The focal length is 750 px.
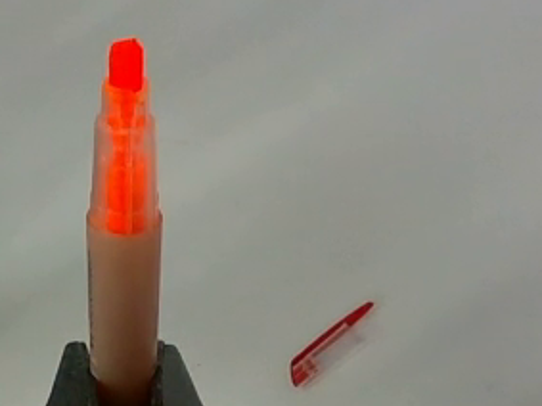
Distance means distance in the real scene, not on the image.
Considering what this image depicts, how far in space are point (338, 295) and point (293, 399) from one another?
0.05 meters

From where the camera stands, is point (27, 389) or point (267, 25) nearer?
point (27, 389)

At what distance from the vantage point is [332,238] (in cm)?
38.1

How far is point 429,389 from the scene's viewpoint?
1.070 ft

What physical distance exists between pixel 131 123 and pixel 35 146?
1.396 ft

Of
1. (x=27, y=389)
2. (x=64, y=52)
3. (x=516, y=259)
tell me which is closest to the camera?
(x=516, y=259)

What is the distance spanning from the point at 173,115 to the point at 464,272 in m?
0.20

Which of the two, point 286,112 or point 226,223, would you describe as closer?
point 226,223

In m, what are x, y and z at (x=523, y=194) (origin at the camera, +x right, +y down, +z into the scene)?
(0.112, -0.003, 0.362)

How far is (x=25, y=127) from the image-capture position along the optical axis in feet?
1.67

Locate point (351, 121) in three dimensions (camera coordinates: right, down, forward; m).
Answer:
(0.041, -0.043, 0.417)

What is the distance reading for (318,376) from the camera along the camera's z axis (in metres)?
0.34

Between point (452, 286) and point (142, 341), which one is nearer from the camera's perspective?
point (142, 341)

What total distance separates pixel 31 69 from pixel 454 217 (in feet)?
1.08

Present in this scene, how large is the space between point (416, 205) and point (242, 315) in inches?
3.89

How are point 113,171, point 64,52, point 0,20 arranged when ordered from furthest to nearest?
point 0,20, point 64,52, point 113,171

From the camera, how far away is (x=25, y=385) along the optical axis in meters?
0.39

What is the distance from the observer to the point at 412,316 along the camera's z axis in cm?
34.6

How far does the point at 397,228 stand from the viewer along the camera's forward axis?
1.222ft

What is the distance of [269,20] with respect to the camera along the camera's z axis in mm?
481

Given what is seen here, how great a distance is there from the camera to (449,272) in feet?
1.16

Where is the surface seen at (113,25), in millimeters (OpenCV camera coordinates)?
(-112, -126, 533)

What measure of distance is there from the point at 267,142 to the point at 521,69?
0.431 ft
